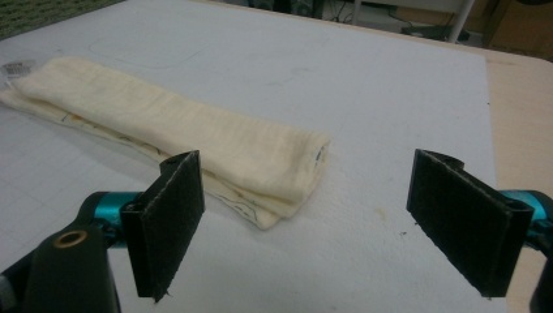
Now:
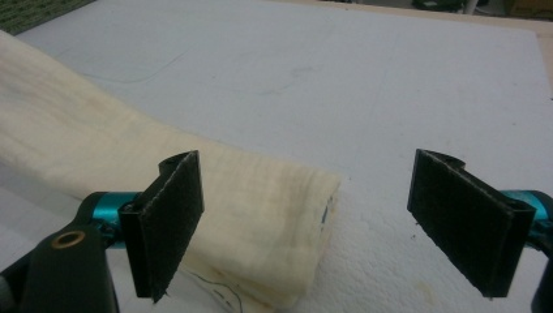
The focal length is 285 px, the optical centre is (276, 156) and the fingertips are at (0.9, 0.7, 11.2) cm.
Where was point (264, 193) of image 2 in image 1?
[274, 145]
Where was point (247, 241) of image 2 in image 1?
[262, 173]
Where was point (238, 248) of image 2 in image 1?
[255, 175]
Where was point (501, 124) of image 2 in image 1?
[449, 117]
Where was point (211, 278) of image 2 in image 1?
[233, 198]
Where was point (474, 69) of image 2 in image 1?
[435, 79]
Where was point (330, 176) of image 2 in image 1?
[323, 135]
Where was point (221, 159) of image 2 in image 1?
[243, 122]
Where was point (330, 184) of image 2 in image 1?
[323, 139]
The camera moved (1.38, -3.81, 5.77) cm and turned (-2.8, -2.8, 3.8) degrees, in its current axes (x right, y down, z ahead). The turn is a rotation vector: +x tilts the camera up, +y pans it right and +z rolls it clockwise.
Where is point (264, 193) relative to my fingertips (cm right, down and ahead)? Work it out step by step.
Match in image 1: (274, 145)
Lens distortion: small
Corrected for the turn = (274, 145) rotated by (2.8, 2.8, -3.8) degrees = (287, 131)
Parallax in y = 131 - 193 = -62 px
Pixels from centre = 131 - 156 = -25 px
Depth = (focal length * move down - pixels from centre * move ahead) / parallax = (285 * (-3.81) - (-25) * 5.77) / (-62) = (-1085.85 - (-144.25)) / (-62) = -941.6 / (-62) = 15.2 cm
Right of the camera = (x - centre x) * depth / focal length = (264 - 276) * 15.2 / 285 = -0.6 cm
Down from the camera = (y - centre y) * depth / focal length = (193 - 156) * 15.2 / 285 = 2.0 cm
From the fingertips = (right, down, depth) - fingertips = (-0.6, 2.0, 15.2) - (0.9, 0.7, 11.2) = (-1.5, 1.3, 4.0) cm
Would closing now pinch that exact spot? no
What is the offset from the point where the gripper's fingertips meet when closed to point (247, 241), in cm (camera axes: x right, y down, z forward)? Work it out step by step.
Match in image 1: (262, 173)
Lens distortion: small
Corrected for the turn = (262, 173) rotated by (2.8, 2.8, -3.8) degrees = (277, 159)
Parallax in y = 159 - 241 = -82 px
Pixels from centre = 159 - 156 = 3 px
Depth = (focal length * move down - pixels from centre * move ahead) / parallax = (285 * (-3.81) - 3 * 5.77) / (-82) = (-1085.85 - 17.31) / (-82) = -1103.16 / (-82) = 13.5 cm
Right of the camera = (x - centre x) * depth / focal length = (247 - 276) * 13.5 / 285 = -1.4 cm
Down from the camera = (y - centre y) * depth / focal length = (241 - 156) * 13.5 / 285 = 4.0 cm
From the fingertips = (right, down, depth) - fingertips = (-1.4, 4.0, 13.5) - (0.9, 0.7, 11.2) = (-2.3, 3.3, 2.3) cm
Would closing now pinch that exact spot? no
